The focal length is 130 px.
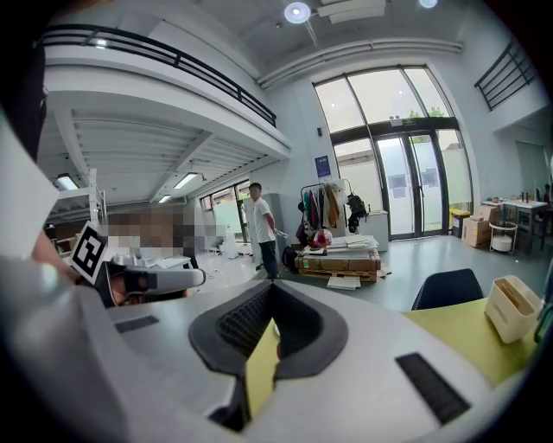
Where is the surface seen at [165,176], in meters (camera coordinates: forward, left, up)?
(2.734, 2.825, 1.094)

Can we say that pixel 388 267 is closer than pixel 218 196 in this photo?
Yes

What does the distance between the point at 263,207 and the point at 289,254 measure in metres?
0.987

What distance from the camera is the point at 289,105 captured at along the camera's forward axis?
9.247 feet

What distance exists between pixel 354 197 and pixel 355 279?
4.775 feet

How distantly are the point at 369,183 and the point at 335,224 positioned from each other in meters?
1.259

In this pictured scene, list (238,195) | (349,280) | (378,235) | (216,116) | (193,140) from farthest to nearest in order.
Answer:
(238,195) → (378,235) → (193,140) → (349,280) → (216,116)

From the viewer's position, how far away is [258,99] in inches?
106.62

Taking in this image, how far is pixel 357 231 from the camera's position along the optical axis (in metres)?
2.264

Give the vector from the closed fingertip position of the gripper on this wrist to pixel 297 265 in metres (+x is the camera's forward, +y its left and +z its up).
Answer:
(1.953, -0.394, -0.721)

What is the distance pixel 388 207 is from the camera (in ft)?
7.634

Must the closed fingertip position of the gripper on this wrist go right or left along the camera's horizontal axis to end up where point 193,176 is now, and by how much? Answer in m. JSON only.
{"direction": "left", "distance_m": 1.809}

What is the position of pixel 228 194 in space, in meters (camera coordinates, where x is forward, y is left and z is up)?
(4.786, 1.738, 0.911)

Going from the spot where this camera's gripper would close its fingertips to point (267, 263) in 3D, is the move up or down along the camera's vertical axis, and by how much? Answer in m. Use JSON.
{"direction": "down", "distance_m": 0.629}

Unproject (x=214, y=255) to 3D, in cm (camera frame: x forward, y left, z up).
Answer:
(471.2, 230.5, -145.7)

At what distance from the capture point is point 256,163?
11.420 ft

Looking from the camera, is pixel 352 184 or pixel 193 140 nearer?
pixel 193 140

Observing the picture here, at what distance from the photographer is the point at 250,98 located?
224.3 centimetres

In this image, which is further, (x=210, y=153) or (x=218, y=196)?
(x=218, y=196)

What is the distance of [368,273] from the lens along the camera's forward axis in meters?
1.489

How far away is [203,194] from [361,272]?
19.102 feet

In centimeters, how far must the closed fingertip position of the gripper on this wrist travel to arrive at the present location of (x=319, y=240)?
205.5

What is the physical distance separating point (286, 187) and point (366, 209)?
200.2cm

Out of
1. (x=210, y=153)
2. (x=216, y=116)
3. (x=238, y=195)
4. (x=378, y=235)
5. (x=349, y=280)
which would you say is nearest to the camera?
(x=216, y=116)

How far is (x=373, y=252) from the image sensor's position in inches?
64.68

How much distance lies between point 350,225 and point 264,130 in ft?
7.915

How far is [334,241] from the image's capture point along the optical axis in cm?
196.8
